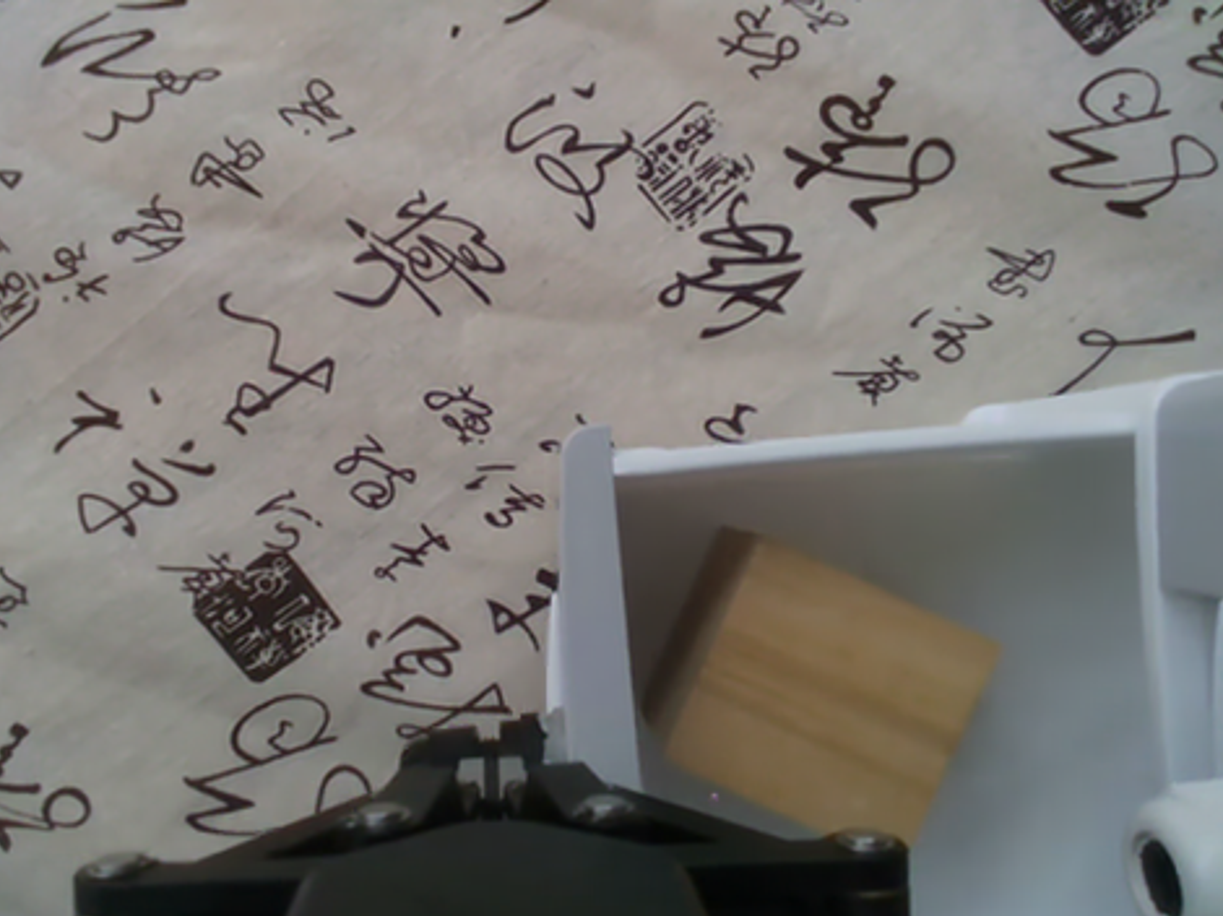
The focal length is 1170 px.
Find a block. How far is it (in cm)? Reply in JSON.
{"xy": [818, 680], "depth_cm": 27.0}
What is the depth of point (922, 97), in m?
0.341
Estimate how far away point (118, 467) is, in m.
0.331
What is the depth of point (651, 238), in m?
0.337
